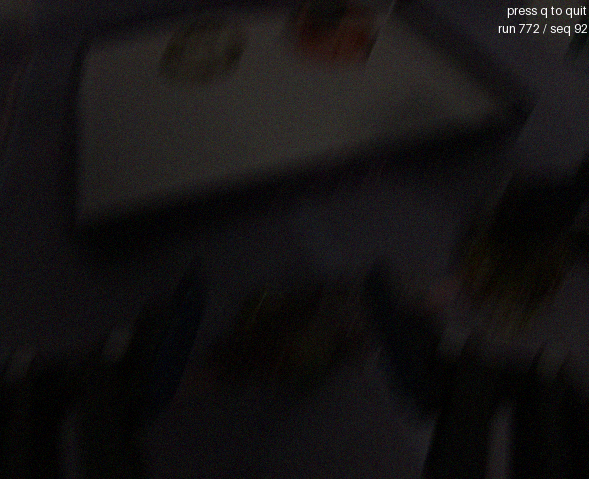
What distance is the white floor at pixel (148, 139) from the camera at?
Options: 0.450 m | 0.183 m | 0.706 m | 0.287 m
0.183 m
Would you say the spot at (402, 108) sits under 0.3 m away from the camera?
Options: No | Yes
Yes
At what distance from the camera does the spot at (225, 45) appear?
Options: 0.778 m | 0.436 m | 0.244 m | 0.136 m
0.244 m
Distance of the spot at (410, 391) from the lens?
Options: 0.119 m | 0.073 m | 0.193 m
0.073 m
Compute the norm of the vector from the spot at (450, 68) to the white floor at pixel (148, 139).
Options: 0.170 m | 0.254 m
0.254 m
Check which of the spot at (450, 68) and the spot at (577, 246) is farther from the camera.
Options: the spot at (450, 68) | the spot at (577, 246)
the spot at (450, 68)
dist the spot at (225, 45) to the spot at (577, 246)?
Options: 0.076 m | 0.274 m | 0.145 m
0.274 m
